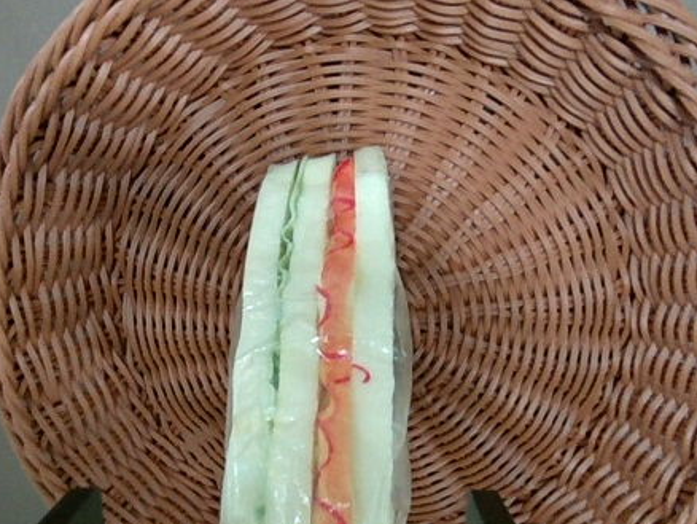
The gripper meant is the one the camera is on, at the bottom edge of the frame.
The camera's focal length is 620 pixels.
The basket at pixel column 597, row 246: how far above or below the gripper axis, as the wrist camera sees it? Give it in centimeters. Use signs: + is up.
+6.0
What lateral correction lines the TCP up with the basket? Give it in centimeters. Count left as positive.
-11.5
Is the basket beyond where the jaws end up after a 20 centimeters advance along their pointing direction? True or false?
false
